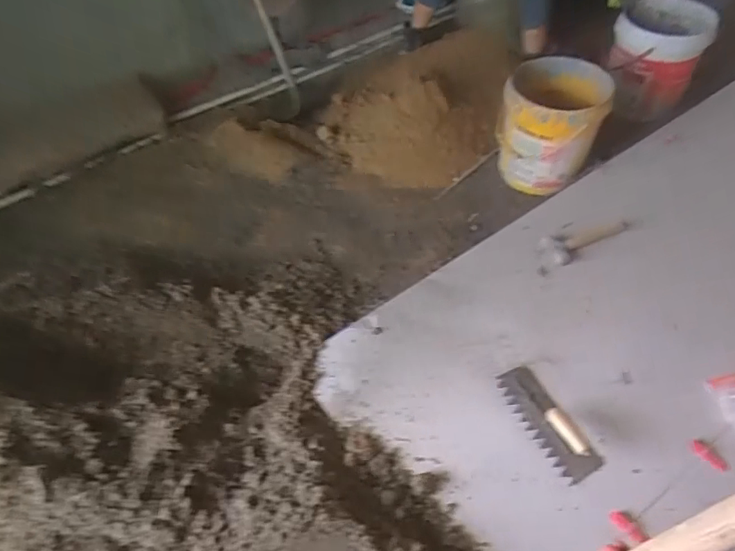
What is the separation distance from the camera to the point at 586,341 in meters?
1.32

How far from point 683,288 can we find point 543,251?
0.41 m

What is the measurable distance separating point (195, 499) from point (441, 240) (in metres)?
1.05

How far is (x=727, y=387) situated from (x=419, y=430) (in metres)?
0.72

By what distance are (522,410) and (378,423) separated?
342mm

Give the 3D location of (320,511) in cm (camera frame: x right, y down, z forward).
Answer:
(-9.0, 45.8, 98.7)

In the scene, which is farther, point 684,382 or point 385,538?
point 684,382

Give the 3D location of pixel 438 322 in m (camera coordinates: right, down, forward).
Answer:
(0.192, 0.126, 1.376)

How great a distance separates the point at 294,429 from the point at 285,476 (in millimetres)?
103

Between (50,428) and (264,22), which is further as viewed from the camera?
(264,22)

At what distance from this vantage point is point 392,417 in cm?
121.2

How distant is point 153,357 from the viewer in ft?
4.08

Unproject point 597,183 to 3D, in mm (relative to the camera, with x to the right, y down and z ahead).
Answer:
(756, -302, 1674)

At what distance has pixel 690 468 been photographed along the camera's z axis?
1.10 m

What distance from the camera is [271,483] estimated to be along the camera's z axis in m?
1.07

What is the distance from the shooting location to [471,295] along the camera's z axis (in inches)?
56.00

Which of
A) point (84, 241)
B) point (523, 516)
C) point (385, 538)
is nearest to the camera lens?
point (385, 538)

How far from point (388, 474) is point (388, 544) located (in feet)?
0.55

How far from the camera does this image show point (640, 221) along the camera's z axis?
5.345ft

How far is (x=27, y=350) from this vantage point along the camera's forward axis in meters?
1.14

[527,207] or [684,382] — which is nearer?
[684,382]

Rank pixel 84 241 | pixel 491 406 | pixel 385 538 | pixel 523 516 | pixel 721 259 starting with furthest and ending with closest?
pixel 84 241, pixel 721 259, pixel 491 406, pixel 523 516, pixel 385 538

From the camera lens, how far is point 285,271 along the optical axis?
60.96 inches
